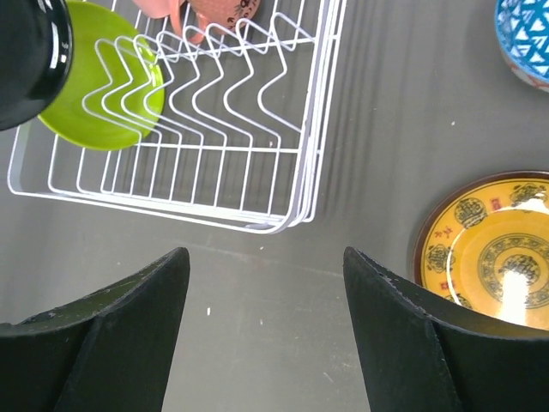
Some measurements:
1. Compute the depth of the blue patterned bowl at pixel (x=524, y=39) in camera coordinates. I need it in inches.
It's 10.1 inches away.
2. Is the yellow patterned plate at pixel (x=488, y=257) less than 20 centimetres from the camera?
no
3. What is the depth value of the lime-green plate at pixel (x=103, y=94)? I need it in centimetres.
Depth: 36.5 centimetres.
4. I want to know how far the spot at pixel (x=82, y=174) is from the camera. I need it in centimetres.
I'd say 46.0 centimetres.
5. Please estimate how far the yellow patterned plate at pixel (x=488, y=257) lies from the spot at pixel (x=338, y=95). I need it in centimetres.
approx 19.3 centimetres
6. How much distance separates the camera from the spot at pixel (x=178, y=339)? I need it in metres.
It's 0.364 metres away.
